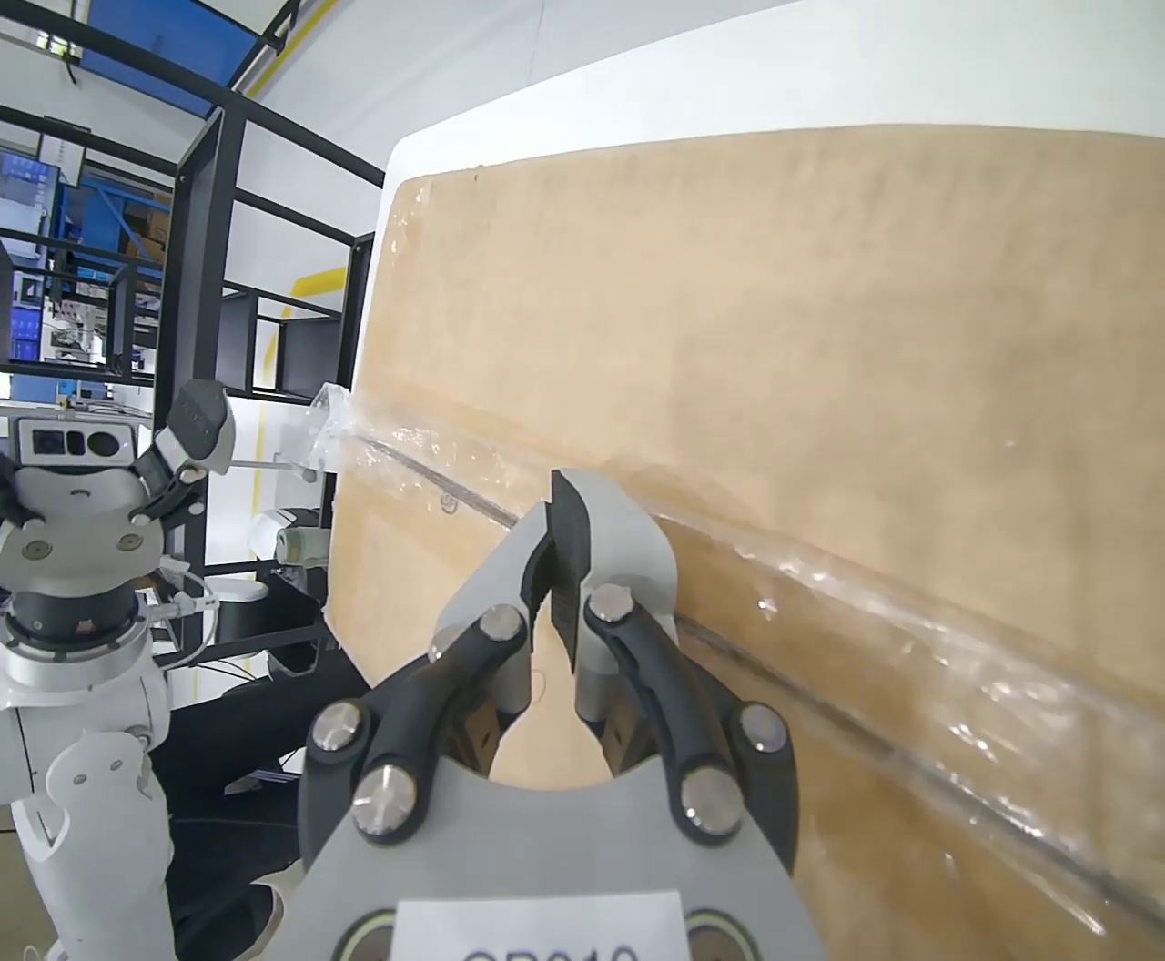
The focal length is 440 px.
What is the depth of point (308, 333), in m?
1.659
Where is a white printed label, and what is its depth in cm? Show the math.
Position in the image: (608, 925)
Endpoints: (395, 926), (684, 926)
Size in pixels = 684 - 395 = 289 px
Real size: about 3.5 cm
Depth = focal length * real size / size in pixels = 440 * 3.5 / 289 = 5.3 cm
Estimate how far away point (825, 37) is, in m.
0.229
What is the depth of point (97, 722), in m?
0.257
